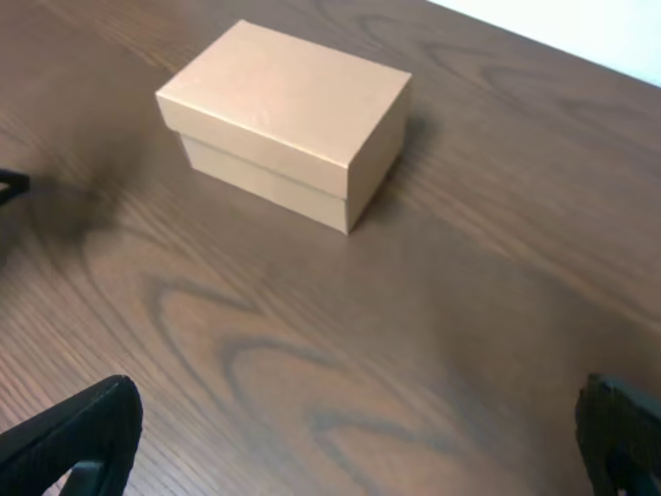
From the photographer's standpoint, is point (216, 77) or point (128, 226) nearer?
point (216, 77)

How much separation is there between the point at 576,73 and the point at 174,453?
62.0cm

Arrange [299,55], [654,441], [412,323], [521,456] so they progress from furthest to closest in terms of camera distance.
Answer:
[299,55], [412,323], [521,456], [654,441]

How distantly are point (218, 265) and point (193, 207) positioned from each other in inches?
3.03

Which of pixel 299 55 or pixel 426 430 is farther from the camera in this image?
pixel 299 55

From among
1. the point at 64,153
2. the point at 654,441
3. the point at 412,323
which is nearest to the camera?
the point at 654,441

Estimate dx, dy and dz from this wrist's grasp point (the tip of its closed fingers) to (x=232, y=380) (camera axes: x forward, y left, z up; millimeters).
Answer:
(275, 85, -74)

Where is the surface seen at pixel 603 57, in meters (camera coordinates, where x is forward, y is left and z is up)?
(0.566, -0.362, 0.253)

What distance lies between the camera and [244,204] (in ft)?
1.522

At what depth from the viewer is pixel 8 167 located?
1.655 feet

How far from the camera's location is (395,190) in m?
0.467

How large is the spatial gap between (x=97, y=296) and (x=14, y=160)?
21.9 cm

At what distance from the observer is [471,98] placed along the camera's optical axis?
1.771 ft

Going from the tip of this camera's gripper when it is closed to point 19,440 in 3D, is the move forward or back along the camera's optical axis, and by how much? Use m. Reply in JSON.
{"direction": "back", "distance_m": 0.027}

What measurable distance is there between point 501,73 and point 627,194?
0.222 m

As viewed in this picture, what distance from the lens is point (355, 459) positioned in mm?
334

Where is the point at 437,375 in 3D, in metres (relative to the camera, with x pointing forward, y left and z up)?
(0.364, -0.088, -0.105)

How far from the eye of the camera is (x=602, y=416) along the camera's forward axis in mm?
84

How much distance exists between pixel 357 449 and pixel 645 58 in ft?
1.904

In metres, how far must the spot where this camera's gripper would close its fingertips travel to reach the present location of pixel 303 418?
0.277

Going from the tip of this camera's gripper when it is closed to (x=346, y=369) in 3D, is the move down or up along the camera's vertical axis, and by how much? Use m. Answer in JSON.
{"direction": "down", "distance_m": 0.066}

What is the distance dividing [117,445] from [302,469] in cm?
27.3

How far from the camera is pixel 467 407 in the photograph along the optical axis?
0.349 meters

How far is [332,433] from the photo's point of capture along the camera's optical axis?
1.130 feet

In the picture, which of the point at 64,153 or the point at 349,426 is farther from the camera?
the point at 64,153

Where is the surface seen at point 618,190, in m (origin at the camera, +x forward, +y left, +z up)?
(0.456, -0.307, 0.061)

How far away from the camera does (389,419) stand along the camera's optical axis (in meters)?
0.348
